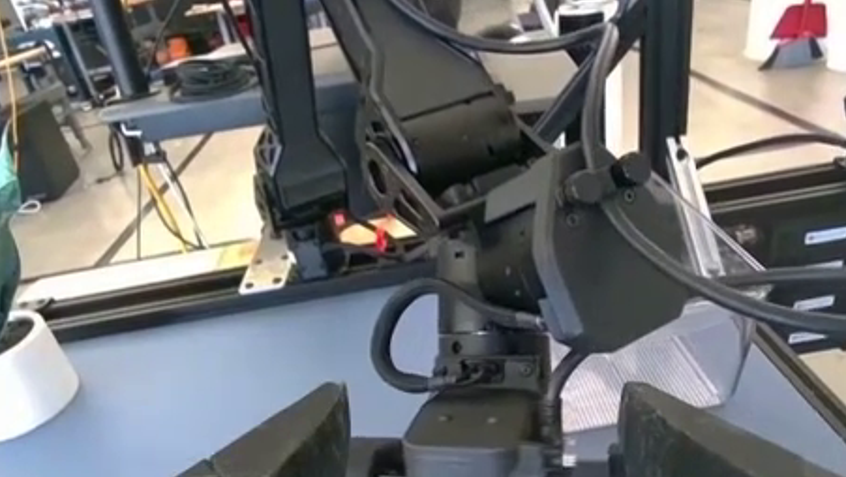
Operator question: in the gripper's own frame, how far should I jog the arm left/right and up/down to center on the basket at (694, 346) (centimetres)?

15.5 cm right and 10.0 cm down

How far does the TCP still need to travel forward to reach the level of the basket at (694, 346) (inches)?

9.9 in

